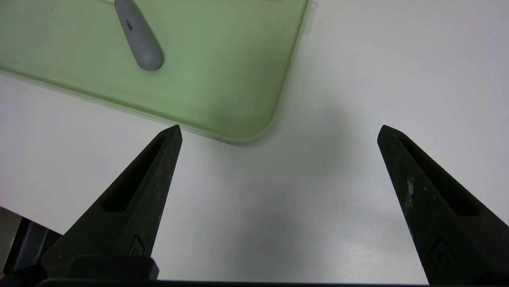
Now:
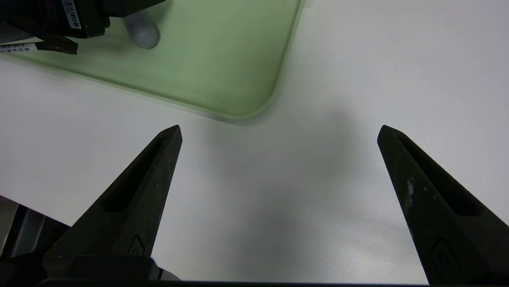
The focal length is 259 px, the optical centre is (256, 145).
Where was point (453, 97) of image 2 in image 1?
[448, 122]
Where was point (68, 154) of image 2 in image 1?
[73, 172]
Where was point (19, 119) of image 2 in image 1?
[25, 137]
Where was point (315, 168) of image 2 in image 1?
[315, 189]
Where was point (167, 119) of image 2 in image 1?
hidden
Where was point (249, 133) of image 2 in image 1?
[251, 155]
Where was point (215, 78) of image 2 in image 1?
[218, 101]
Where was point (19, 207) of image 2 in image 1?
[21, 221]
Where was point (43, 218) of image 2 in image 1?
[46, 231]
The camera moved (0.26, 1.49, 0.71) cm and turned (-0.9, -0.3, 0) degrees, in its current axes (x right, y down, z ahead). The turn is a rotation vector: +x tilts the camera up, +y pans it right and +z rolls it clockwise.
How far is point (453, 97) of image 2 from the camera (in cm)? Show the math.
Same point in image 1: (448, 122)
Lens distortion: small
Corrected for the turn = (448, 122) rotated by (0.9, 0.3, 0) degrees = (450, 118)
Disparity in y = 118 - 97 = 21 px
Pixels from centre = 118 - 145 = -27 px
Depth = (focal length * move down - pixels from centre * move ahead) / disparity = (259 * 1.49 - (-27) * 0.71) / 21 = (385.91 - (-19.17)) / 21 = 405.08 / 21 = 19.3 cm
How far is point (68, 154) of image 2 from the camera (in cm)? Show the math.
Same point in image 1: (73, 172)
Lens distortion: small
Corrected for the turn = (73, 172) rotated by (0.9, 0.3, 0) degrees = (75, 168)
Disparity in y = 168 - 154 = 14 px
Pixels from centre = 168 - 145 = 23 px
Depth = (focal length * move down - pixels from centre * move ahead) / disparity = (259 * 1.49 - 23 * 0.71) / 14 = (385.91 - 16.33) / 14 = 369.58 / 14 = 26.4 cm
